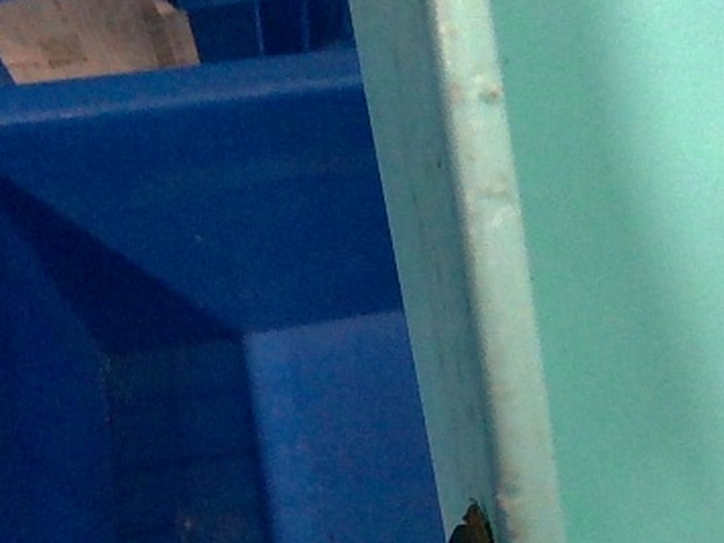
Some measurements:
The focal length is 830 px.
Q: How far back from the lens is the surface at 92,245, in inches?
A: 13.2
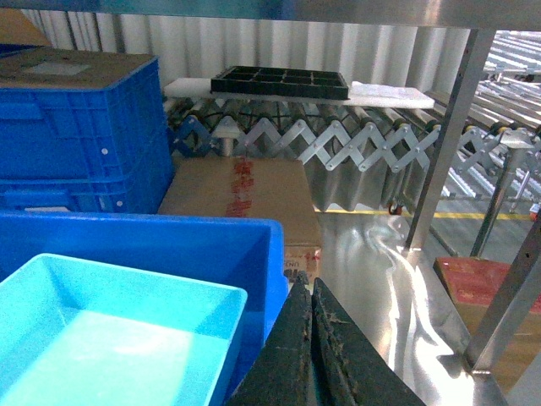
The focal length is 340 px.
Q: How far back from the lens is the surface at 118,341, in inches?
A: 19.3
